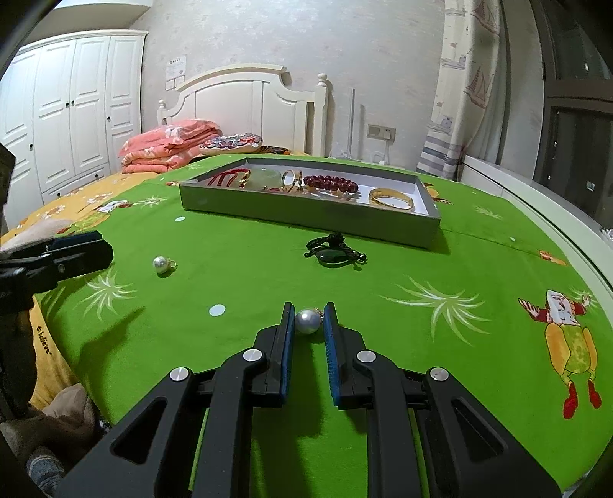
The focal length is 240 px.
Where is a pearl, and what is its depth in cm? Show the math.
Position in the image: (307, 320)
Edge pixels: (308, 308), (308, 334)
Size in pixels = 334 - 308 = 26 px
Actual size ≈ 1.4 cm
Depth = focal length · actual size / size in pixels = 240 · 1.4 / 26 = 12.9 cm
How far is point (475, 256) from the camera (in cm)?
19.4
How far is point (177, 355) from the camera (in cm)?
10.6
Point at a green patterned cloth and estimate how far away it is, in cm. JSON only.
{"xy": [445, 307], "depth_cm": 14.1}
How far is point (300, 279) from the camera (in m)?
0.16
